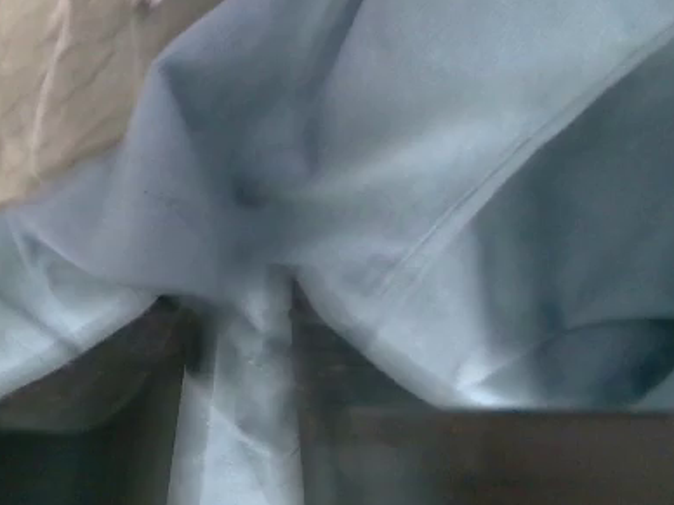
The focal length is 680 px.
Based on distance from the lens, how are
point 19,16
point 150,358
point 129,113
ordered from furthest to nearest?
point 129,113 → point 19,16 → point 150,358

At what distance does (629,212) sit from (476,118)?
6.0 cm

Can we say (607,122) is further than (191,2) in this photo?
Yes

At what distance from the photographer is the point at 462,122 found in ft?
0.47

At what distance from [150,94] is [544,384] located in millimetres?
149

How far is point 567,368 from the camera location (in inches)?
8.50

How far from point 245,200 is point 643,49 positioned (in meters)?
0.09

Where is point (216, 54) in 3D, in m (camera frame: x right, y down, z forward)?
(-0.025, -0.042, 0.139)

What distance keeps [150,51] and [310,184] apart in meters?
0.05

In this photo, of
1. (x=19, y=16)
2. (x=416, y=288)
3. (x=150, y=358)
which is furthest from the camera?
(x=416, y=288)

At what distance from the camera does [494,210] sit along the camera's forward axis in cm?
17.3

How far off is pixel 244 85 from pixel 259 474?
0.11 meters

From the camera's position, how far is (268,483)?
0.20 m

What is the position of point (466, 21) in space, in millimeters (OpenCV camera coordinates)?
(24, -44, 129)

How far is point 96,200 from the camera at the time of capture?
0.14 metres

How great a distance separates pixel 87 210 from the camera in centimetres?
14.4

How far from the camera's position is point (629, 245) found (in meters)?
0.19

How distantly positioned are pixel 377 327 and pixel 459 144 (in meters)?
0.06

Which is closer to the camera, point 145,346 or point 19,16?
point 145,346

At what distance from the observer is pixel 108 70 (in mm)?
137

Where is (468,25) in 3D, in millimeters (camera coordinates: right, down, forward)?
(25, -43, 129)

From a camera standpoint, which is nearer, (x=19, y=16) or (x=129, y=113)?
(x=19, y=16)

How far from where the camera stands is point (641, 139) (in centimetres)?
16.5
